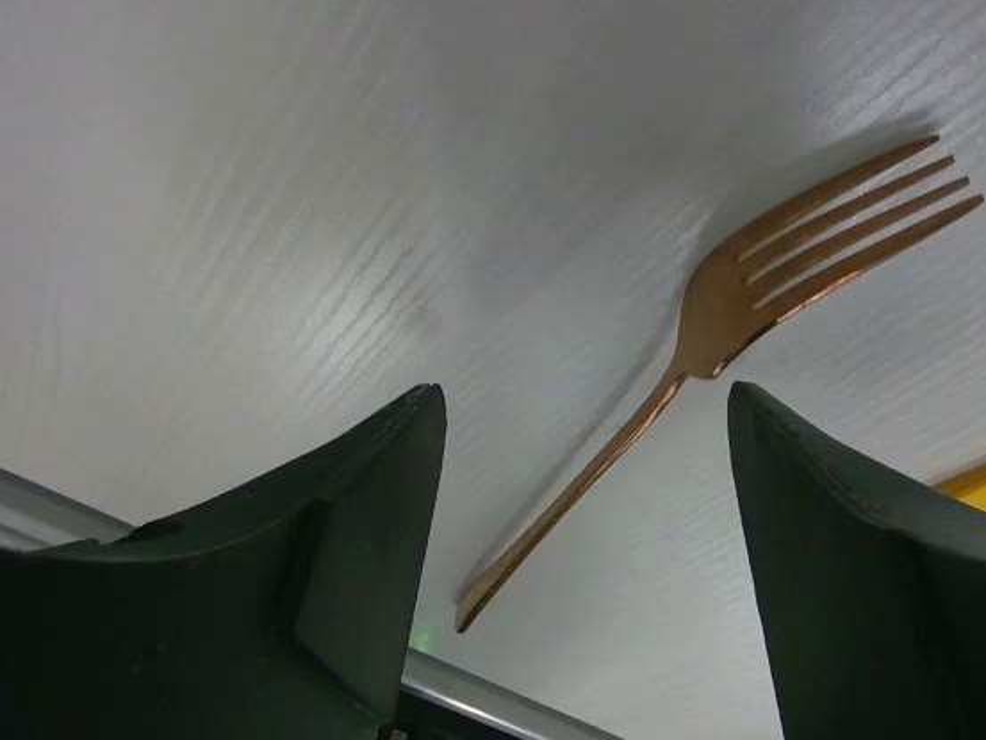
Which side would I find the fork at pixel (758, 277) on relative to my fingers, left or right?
right
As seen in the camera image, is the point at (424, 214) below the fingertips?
no
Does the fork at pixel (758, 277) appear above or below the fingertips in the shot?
above
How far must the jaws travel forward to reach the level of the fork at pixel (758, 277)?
0.8 cm
